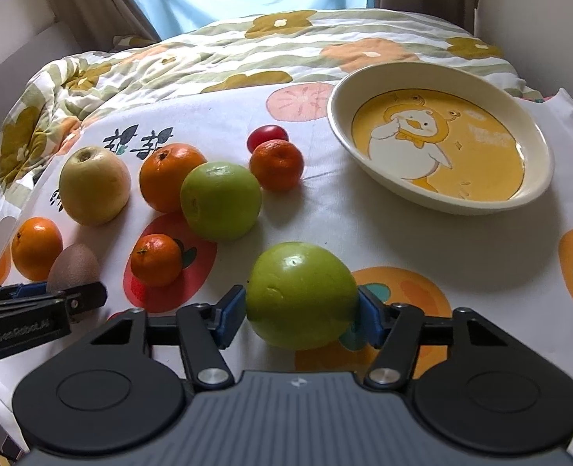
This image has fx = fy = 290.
(1) Which sits in front relative to the camera, point (404, 338) or point (136, 258)?
Solution: Point (404, 338).
(2) Estimate the real-world distance between point (136, 258) and point (479, 13). Use inches.
Solution: 61.6 inches.
(3) Compute the depth of point (112, 119) in camera coordinates. Use inches.
Solution: 13.9 inches.
(4) Where along the depth axis is point (137, 294), counting from the camera, in inches?
Solution: 7.5 inches.
